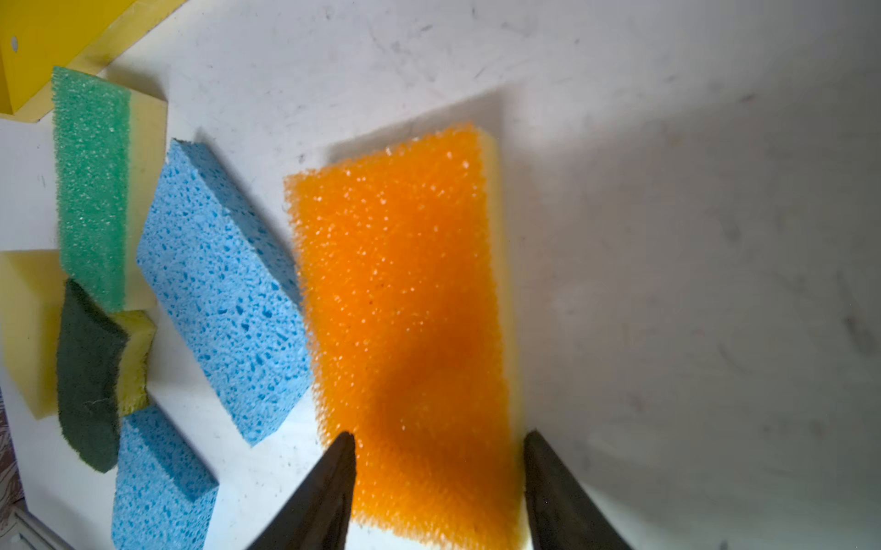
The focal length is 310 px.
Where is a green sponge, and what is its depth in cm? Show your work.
Pixel: (108, 119)
Endpoints: (109, 82), (109, 311)
Size in the image = 311 - 82 = 229 px
Physical size ≈ 11.6 cm
Distance from the camera = focal length · physical size / size in the image = 310 · 11.6 / 229 = 15.7 cm
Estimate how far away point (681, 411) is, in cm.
8.1
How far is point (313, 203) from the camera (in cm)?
10.1
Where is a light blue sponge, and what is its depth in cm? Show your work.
Pixel: (218, 270)
Endpoints: (161, 175), (299, 399)
Size in the image = √((299 - 161)² + (399 - 175)²) = 263 px
Physical size ≈ 11.7 cm
Distance from the camera = focal length · physical size / size in the image = 310 · 11.7 / 263 = 13.8 cm
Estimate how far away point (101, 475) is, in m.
0.269
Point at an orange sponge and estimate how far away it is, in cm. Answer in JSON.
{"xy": [399, 230], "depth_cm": 8.8}
